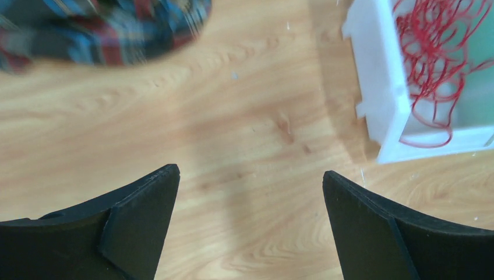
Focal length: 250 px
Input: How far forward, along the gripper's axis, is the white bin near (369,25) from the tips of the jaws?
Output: Still 145 mm.
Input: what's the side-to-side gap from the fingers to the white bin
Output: Just about 105 mm right.
